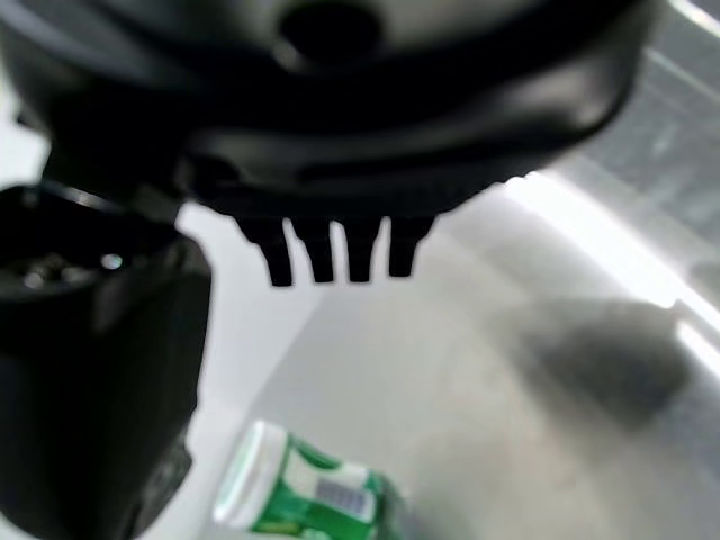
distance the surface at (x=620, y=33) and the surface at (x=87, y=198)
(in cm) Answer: 9.2cm.
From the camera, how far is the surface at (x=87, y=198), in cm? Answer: 6.3cm.
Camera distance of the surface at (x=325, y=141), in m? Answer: 0.054m.
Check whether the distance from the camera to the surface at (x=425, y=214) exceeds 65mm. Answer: Yep.
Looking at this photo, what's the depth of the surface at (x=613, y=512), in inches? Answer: 4.8in.
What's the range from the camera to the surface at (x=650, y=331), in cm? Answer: 13.8cm.
